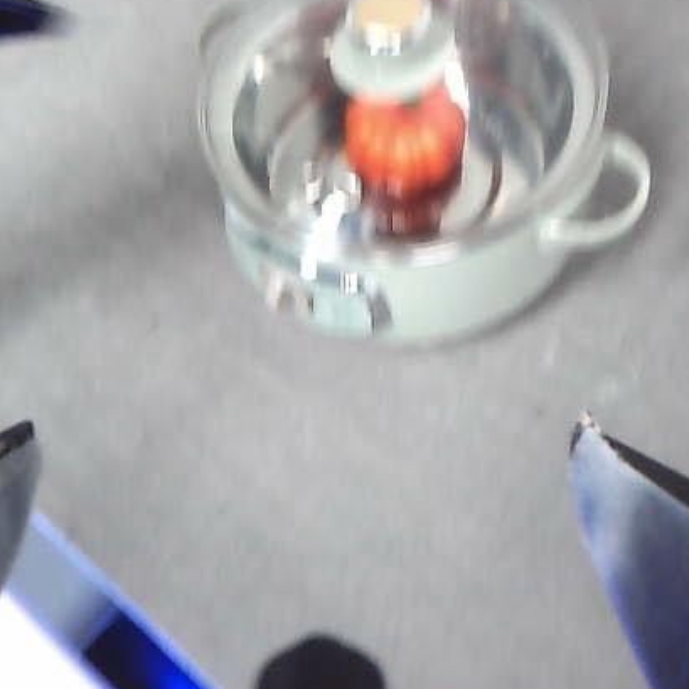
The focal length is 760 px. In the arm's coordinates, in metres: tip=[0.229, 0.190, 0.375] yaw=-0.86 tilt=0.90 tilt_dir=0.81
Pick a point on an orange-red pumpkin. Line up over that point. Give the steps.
Orange-red pumpkin: pixel (405, 142)
Going straight down, the gripper lands at: (375, 645)
Offset right in the picture ≈ 0.031 m
Offset up in the picture ≈ 0.274 m
Picture right, in the arm's axes = (cos(yaw), sin(yaw)) = (cos(-0.86), sin(-0.86)) = (0.652, -0.758)
Picture up, in the arm's axes = (-sin(yaw), cos(yaw)) = (0.758, 0.652)
Move = offset right × picture right + offset up × picture up = 0.031 × (0.652, -0.758) + 0.274 × (0.758, 0.652) = (0.228, 0.155) m
Target = tip + move = (0.229, 0.190) + (0.228, 0.155) = (0.457, 0.345) m
Distance to move = √(0.228² + 0.155²) = 0.276 m
Lined up already (within 0.02 m)? 0.276 ≥ 0.02, so no
